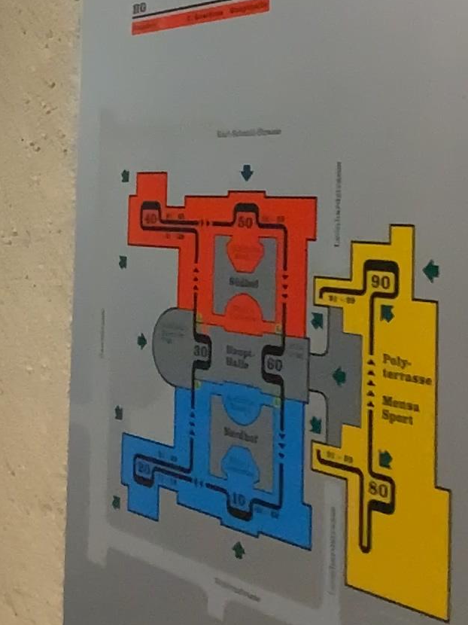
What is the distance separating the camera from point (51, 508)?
0.99 metres

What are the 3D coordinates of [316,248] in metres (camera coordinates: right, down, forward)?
(0.05, -0.04, 0.74)

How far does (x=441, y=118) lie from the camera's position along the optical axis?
2.18 ft

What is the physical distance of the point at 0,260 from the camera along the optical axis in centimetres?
105

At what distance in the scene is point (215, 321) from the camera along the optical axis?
82 cm

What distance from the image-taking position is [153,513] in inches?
34.4

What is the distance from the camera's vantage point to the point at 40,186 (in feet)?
3.27

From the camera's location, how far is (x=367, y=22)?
2.30ft

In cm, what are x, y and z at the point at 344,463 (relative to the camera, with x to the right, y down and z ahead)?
(6, 9, 73)

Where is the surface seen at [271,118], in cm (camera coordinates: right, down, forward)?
(2, -12, 77)

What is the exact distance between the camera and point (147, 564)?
0.88 metres

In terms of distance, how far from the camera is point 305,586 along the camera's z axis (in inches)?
29.9
